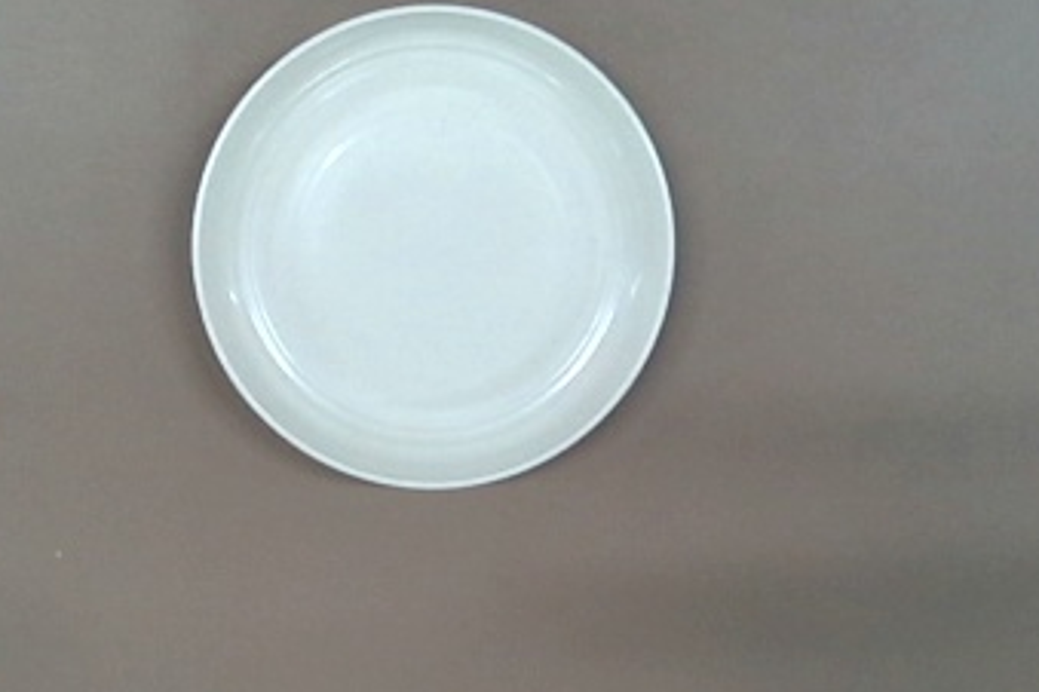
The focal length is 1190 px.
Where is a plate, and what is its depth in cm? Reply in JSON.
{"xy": [436, 200], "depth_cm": 50.2}
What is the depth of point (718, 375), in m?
0.520
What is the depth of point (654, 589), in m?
0.540
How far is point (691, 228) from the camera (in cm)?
50.7
